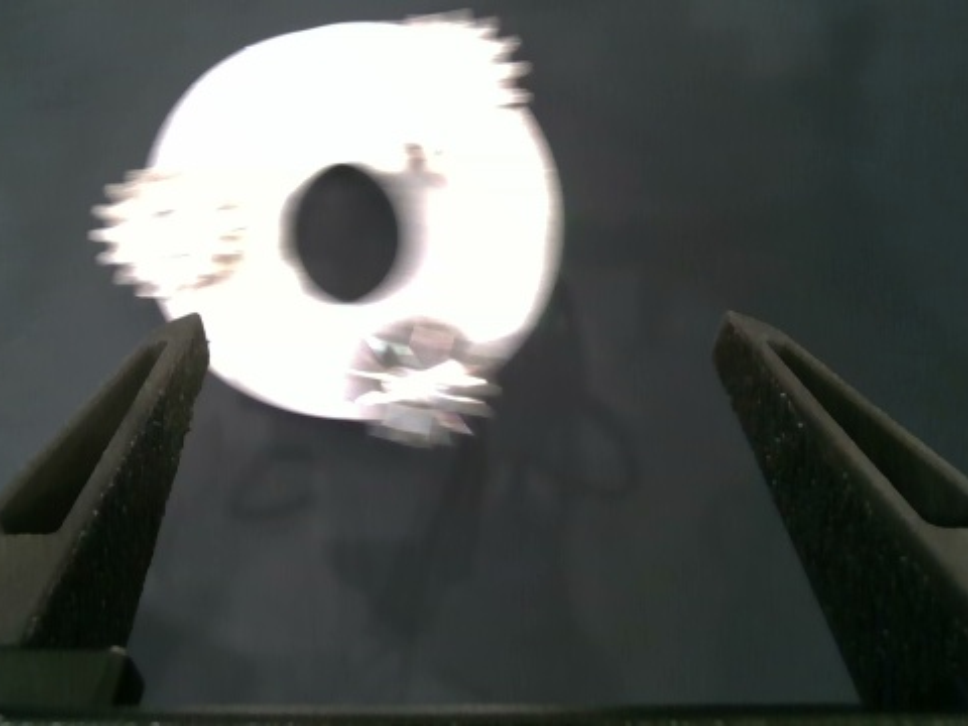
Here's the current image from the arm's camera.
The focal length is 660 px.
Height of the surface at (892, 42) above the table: 0.0 inches
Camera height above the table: 9.7 inches
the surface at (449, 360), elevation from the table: 0.8 inches
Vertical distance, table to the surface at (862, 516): 6.7 inches
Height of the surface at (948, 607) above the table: 7.3 inches
